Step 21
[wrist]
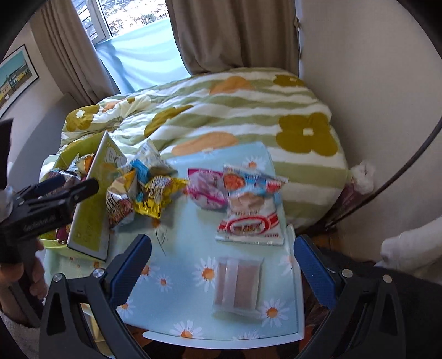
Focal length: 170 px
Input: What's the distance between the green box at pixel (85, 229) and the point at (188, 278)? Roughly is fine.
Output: 214mm
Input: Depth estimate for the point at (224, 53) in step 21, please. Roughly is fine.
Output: 923mm
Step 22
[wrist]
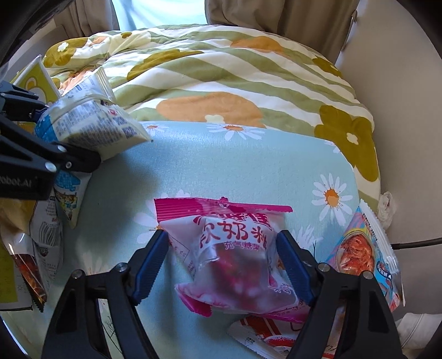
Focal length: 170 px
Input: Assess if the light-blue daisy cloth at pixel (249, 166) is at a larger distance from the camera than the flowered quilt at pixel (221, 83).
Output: No
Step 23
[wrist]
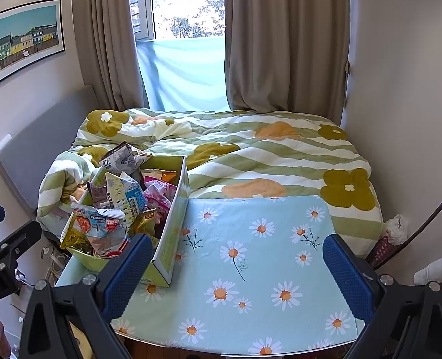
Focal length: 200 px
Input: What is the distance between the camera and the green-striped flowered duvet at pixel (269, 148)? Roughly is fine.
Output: 946mm
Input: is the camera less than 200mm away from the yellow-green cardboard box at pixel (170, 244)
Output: No
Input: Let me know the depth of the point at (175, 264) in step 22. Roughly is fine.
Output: 108mm
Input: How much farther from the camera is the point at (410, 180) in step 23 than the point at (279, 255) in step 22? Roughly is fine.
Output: 532mm
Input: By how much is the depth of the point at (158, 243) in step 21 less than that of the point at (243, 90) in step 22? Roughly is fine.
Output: 126mm
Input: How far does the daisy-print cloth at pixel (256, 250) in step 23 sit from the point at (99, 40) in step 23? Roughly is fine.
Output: 1773mm
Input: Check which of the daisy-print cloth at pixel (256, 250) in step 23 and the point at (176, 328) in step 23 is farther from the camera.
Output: The daisy-print cloth at pixel (256, 250) in step 23
